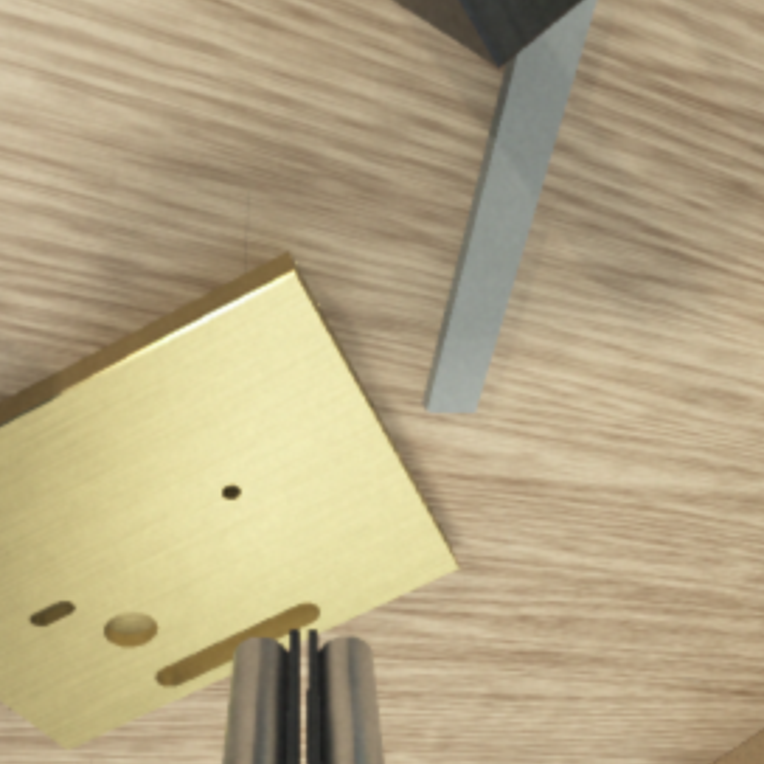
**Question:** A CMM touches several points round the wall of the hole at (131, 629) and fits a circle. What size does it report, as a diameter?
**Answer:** 14 millimetres

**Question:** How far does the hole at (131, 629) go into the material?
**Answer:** 5 millimetres

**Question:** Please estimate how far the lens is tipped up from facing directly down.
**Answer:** 36°

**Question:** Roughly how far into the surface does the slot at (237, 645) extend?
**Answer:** 8 millimetres

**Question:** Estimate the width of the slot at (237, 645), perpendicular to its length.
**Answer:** 10 millimetres

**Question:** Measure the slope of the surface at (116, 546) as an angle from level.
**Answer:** 0°

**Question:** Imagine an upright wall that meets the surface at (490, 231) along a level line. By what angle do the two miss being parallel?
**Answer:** 89°

